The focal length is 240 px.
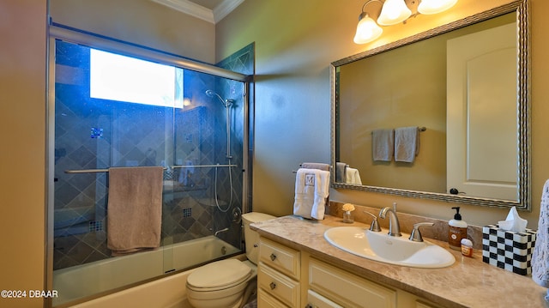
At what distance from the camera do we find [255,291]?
1.91 m

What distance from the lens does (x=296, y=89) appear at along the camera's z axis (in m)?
1.90

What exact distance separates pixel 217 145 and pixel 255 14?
1.37 meters

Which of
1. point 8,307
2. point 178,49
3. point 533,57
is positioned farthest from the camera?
point 178,49

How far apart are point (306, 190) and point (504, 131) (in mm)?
985

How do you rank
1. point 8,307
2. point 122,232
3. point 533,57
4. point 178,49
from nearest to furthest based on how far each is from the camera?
point 533,57 → point 8,307 → point 122,232 → point 178,49

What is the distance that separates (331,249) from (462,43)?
1.12 metres

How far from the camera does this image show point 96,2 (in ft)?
7.28

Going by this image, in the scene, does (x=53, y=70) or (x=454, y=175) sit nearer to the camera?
(x=454, y=175)

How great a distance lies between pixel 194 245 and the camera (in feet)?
7.84

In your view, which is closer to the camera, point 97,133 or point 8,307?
point 8,307

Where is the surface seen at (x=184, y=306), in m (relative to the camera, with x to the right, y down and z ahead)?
(-0.74, 1.24, 1.94)

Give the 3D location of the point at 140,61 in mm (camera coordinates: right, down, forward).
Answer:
(-1111, -767, 1977)

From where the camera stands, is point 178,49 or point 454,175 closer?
point 454,175

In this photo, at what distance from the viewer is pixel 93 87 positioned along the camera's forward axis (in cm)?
205

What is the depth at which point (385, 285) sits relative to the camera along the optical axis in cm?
82

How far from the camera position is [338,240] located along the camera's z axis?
1.21m

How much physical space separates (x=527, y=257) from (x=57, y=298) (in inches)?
96.8

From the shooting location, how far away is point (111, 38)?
7.50ft

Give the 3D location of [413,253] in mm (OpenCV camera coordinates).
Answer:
(625, 446, 1071)

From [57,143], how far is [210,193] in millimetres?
1350

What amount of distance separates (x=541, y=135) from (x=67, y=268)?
2.92 metres
